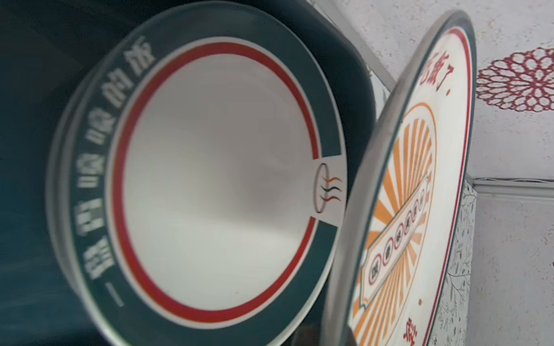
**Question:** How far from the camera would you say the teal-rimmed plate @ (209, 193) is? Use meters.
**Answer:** 0.185 m

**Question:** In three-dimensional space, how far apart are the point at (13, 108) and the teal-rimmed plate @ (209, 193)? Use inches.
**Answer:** 3.6 in

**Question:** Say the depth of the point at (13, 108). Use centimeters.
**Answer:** 16.1 cm

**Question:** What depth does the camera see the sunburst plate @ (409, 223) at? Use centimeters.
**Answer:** 16.0 cm

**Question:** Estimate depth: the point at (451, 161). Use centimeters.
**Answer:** 18.1 cm

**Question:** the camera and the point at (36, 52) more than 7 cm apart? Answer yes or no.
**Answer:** yes

